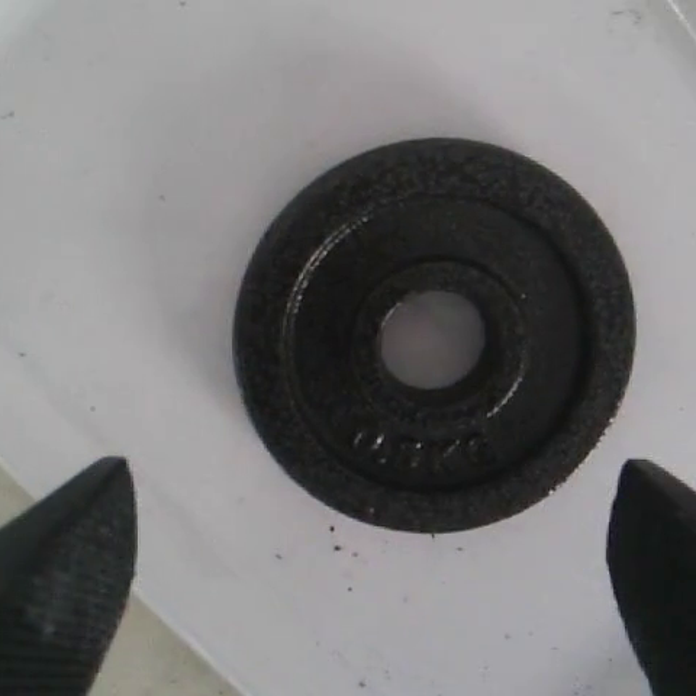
Would turning the camera right swing it toward or away from the white tray seen at <110, 206>?
Away from.
Is the black disc seen at <467, 218> more or less of a hazard to an arm working on the left side of the view than to one on the right?
Less.
